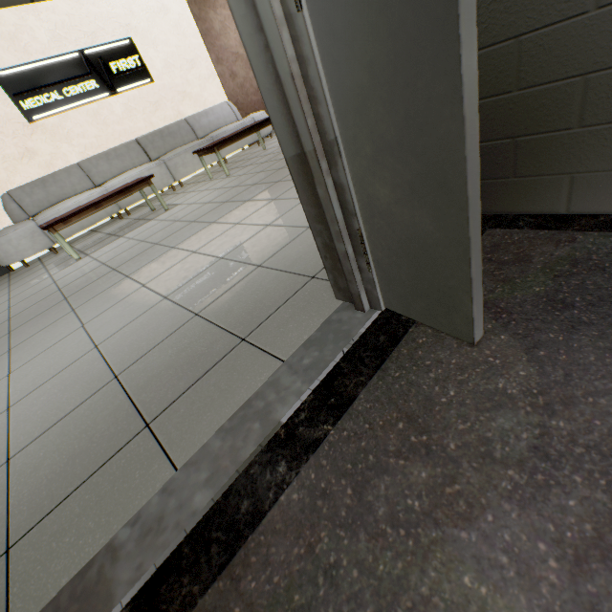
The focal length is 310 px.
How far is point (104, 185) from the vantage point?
5.66 metres

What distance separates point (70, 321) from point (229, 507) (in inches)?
91.1

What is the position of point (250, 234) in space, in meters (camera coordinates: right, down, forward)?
(-0.46, -0.59, 2.53)

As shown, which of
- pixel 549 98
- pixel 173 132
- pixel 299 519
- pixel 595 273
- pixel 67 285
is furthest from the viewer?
pixel 173 132

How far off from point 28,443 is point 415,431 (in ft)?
5.41

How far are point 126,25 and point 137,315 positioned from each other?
7.10 meters

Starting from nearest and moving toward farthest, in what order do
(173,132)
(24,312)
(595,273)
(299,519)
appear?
(299,519)
(595,273)
(24,312)
(173,132)

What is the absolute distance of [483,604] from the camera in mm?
539

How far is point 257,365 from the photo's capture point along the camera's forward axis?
1237 mm

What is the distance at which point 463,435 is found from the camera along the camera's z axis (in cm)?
77

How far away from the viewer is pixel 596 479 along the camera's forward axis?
0.62m

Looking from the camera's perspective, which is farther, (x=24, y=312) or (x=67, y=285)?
(x=67, y=285)

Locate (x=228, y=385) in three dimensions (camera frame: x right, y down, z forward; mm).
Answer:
(-307, 314, 1205)

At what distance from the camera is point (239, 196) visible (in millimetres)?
3807

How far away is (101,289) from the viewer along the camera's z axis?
278 cm

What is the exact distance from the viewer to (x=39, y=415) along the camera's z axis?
151 cm

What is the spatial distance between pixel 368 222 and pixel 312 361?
0.54 metres

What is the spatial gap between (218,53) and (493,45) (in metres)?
8.21

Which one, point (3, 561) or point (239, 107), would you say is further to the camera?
point (239, 107)

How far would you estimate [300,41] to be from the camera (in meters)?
0.76

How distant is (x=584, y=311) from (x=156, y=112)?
8.08 metres

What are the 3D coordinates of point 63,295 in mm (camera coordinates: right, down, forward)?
(-2437, -111, 3076)

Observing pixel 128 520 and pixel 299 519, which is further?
pixel 128 520
